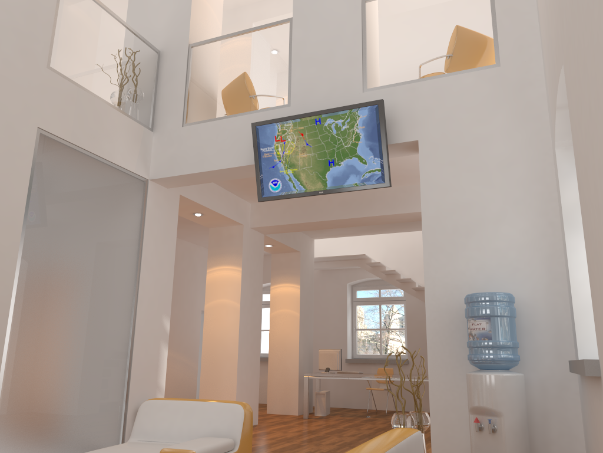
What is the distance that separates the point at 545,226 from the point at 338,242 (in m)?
7.72

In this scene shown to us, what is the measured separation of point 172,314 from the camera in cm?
1054

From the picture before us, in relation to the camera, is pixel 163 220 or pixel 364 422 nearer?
pixel 163 220

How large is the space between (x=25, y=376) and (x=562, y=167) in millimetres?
4734

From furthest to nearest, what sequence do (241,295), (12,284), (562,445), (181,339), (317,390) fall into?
(181,339) → (317,390) → (241,295) → (12,284) → (562,445)

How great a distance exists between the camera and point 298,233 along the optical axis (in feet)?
33.2

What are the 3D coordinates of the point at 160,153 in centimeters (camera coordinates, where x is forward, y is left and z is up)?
(616, 166, 86)

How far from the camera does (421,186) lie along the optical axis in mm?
4800

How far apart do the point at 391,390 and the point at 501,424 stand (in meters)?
6.56

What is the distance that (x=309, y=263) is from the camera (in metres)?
10.5

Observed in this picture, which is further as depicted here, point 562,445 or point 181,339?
point 181,339

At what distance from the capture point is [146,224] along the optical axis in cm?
604

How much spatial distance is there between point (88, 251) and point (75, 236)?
0.72 feet

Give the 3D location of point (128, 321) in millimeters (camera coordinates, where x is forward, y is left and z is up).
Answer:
(5657, 1872, -1030)

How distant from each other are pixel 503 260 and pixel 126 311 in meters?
3.85

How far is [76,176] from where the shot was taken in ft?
16.9

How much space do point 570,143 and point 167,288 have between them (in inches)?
179

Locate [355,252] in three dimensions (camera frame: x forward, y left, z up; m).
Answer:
(11.70, -1.22, -0.57)

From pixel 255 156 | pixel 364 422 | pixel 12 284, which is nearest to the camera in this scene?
pixel 12 284

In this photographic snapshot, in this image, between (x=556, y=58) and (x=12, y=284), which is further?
(x=12, y=284)

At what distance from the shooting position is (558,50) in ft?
10.4

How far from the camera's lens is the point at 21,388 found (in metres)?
4.41

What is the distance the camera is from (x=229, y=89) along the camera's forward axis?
6.00 m
